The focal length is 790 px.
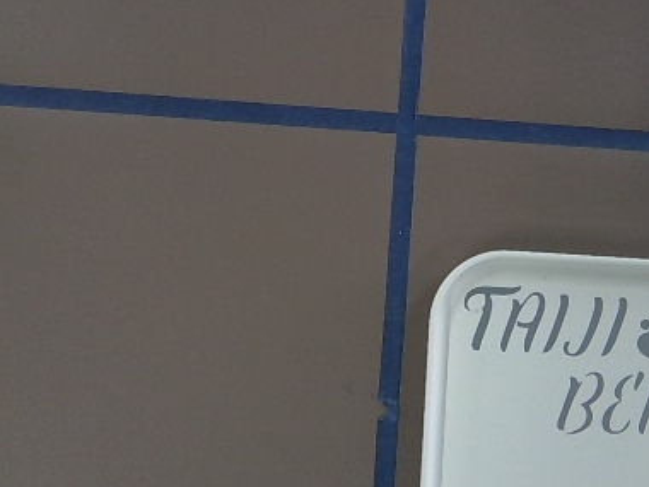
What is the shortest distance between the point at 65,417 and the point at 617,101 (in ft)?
0.987

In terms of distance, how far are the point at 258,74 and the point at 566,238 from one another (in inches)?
6.54

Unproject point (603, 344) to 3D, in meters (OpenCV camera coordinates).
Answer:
(0.133, 0.048, 0.373)

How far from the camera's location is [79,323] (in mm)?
378

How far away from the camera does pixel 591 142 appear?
375 millimetres

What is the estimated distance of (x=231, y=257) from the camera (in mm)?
377

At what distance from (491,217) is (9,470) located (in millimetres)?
254

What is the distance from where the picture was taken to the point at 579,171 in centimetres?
37.5

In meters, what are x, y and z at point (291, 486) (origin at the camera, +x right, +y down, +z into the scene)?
(-0.015, 0.114, 0.376)

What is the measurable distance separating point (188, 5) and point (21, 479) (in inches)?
9.22

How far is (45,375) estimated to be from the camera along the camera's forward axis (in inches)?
14.89

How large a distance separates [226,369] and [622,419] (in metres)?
0.190

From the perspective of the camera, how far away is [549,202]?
37.5 cm

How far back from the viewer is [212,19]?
0.377m

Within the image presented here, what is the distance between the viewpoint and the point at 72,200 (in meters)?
0.378

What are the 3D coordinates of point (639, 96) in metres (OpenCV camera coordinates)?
(0.152, -0.071, 0.375)

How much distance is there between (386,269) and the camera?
376 mm

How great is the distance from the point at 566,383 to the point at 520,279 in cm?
5.4
